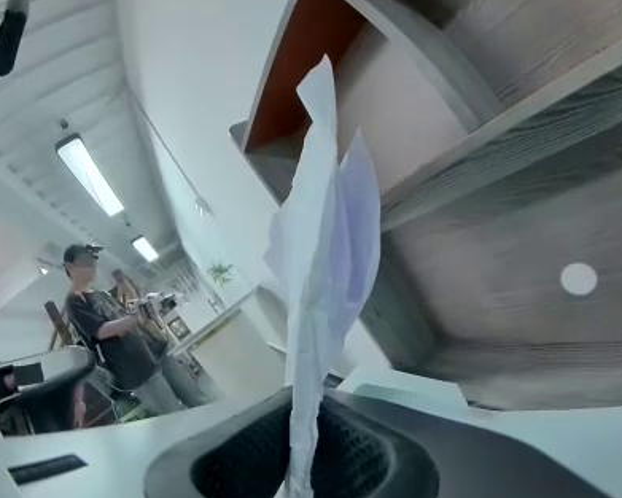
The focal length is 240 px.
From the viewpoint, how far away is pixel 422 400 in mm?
313

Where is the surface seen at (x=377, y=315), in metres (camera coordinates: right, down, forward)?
(0.128, 0.126, 0.439)

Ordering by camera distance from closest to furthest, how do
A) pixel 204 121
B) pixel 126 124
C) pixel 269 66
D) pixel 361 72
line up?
pixel 269 66 → pixel 361 72 → pixel 204 121 → pixel 126 124

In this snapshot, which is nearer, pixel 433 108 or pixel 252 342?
pixel 433 108

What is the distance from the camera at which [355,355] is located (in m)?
0.889

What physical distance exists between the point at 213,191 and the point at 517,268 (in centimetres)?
114.8

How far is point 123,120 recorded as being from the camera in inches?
61.90

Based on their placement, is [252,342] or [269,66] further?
[252,342]

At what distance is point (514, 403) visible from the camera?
9.80 inches

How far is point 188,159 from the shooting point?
1.142 m

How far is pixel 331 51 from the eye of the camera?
294 millimetres

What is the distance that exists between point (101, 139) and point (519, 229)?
255.1 cm

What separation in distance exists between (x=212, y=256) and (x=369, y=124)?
81.37 inches

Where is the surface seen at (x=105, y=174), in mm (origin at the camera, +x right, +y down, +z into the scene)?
(-1973, -772, 1880)

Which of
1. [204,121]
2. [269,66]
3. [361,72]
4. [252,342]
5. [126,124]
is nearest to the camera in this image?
[269,66]

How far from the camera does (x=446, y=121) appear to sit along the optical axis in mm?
272

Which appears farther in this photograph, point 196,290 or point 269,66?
point 196,290

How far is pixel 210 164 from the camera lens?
37.31 inches

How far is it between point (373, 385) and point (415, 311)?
18.1 cm

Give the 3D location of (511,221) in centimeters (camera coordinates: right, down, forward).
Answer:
(26.0, -4.0, 26.4)

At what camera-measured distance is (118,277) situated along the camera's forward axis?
331.9 centimetres

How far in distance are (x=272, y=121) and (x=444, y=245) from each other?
348mm

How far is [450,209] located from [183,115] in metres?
1.054
